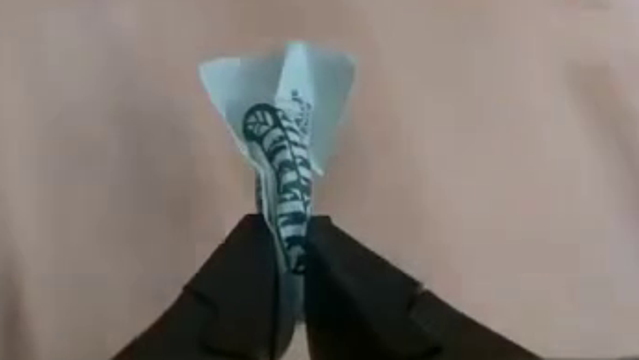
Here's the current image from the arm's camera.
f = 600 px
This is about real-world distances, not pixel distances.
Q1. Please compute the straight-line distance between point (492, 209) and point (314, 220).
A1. about 5.3 centimetres

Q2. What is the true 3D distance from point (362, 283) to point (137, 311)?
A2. about 6.4 centimetres

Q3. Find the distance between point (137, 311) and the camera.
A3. about 12.4 centimetres

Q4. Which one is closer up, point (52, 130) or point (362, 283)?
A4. point (362, 283)

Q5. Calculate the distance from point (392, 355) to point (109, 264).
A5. about 8.1 centimetres

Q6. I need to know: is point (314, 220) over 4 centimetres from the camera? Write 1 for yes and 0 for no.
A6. 1

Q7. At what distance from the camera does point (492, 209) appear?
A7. about 14.2 centimetres

